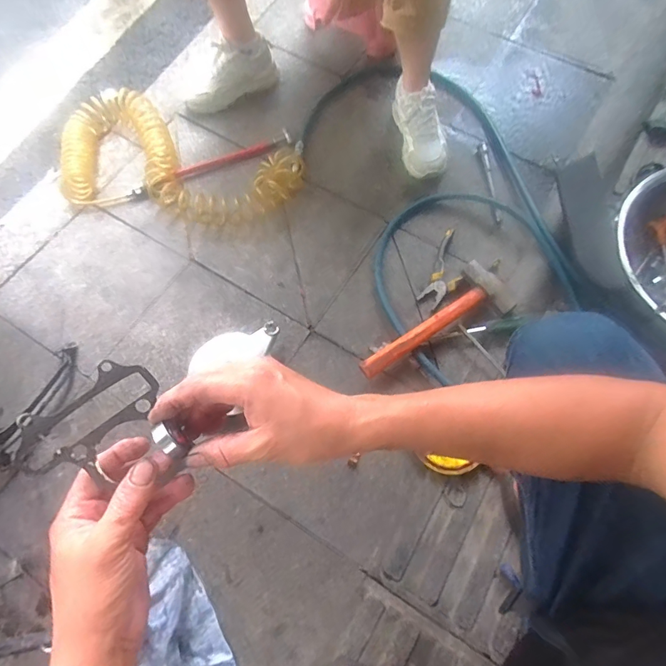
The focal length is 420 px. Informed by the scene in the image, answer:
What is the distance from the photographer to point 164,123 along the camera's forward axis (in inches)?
37.59

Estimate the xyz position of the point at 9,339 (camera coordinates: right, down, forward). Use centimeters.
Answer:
(-61.3, 1.2, 79.7)

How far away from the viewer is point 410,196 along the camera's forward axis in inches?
35.42

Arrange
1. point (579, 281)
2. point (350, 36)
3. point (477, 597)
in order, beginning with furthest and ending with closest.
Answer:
point (350, 36)
point (579, 281)
point (477, 597)

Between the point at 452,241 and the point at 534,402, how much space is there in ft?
2.09

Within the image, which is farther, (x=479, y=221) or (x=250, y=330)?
(x=479, y=221)

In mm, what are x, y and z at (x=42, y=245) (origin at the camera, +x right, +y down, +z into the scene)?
(-608, -184, 880)

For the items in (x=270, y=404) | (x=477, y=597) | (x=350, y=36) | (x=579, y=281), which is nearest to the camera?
(x=270, y=404)

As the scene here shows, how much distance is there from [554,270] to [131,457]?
0.80 metres

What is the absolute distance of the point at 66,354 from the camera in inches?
30.62

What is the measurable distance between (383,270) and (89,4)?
3.400 ft

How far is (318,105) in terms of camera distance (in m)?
0.99

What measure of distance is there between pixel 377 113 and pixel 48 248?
771mm

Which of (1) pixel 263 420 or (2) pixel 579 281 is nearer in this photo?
(1) pixel 263 420

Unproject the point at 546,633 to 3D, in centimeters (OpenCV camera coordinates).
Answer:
(15.0, 21.2, 29.7)

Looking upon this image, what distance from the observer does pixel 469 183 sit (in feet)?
2.93

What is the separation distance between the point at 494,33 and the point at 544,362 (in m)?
0.97

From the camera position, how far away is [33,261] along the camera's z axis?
86.3 centimetres

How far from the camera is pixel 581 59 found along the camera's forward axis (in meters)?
0.96

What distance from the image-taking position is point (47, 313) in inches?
32.21

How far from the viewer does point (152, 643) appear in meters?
0.56

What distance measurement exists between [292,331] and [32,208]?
0.66m

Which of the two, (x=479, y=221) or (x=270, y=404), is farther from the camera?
(x=479, y=221)
